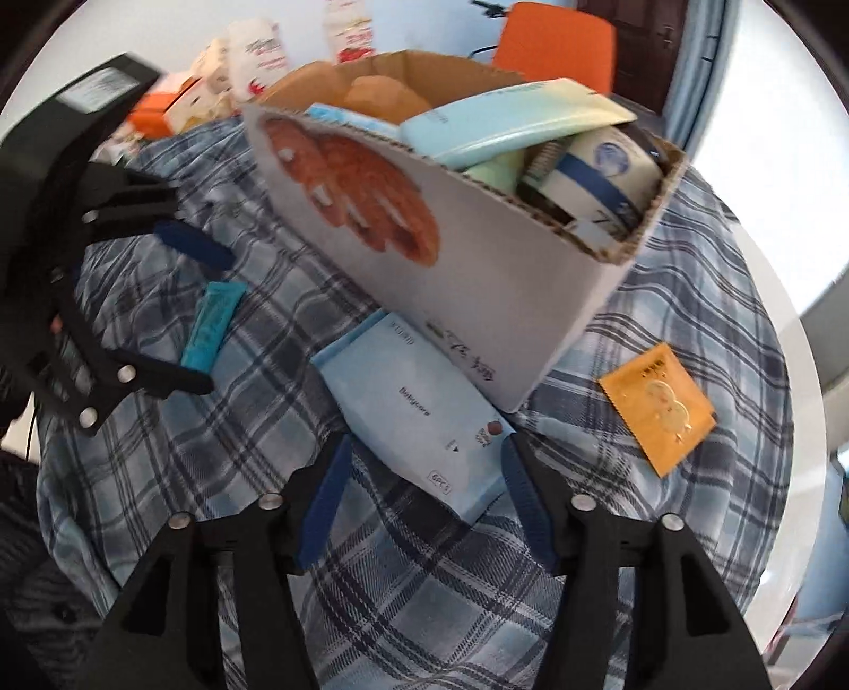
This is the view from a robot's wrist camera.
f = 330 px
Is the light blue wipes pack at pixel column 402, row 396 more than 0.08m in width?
nope
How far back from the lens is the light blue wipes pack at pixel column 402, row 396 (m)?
0.124
